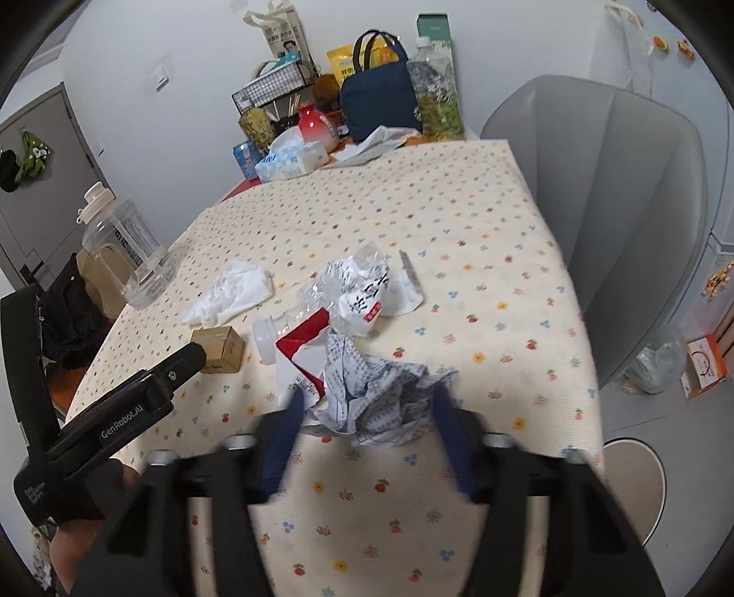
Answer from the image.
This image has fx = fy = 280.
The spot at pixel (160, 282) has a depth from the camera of 0.376 m.
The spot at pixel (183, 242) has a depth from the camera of 0.507 m.
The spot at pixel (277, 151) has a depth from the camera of 0.513 m.
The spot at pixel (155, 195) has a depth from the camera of 1.102 m.
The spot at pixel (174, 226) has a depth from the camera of 1.244 m.
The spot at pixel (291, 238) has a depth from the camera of 0.336 m.
